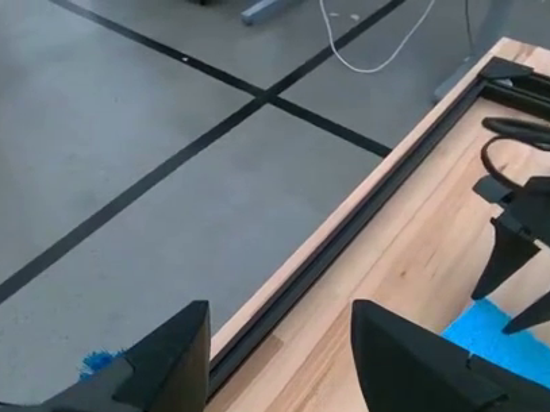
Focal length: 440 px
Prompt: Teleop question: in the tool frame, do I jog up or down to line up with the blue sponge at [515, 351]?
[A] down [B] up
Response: [A]

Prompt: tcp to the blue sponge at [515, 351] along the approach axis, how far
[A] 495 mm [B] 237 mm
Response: [B]

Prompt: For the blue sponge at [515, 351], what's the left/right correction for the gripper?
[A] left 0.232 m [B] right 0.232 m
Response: [B]

